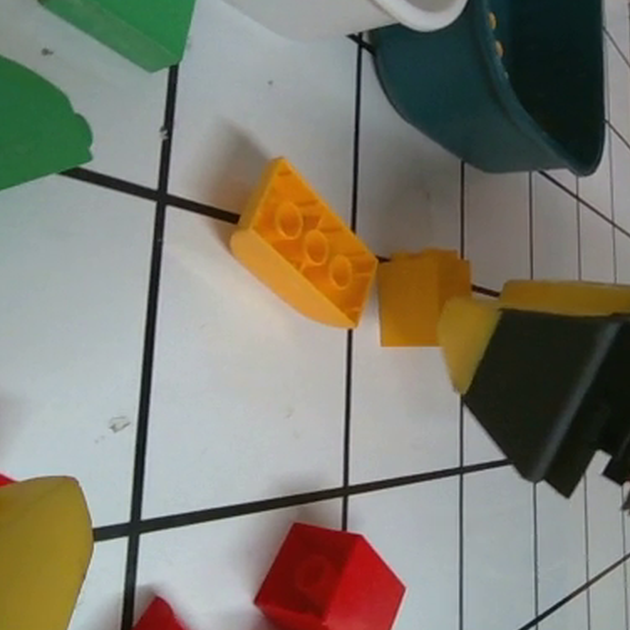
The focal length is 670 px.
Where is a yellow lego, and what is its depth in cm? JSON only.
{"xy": [290, 240], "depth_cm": 22.8}
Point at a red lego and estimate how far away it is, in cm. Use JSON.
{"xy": [332, 593], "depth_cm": 21.8}
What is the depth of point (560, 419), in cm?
21.1
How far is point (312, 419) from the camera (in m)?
0.260
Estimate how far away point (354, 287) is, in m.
0.254
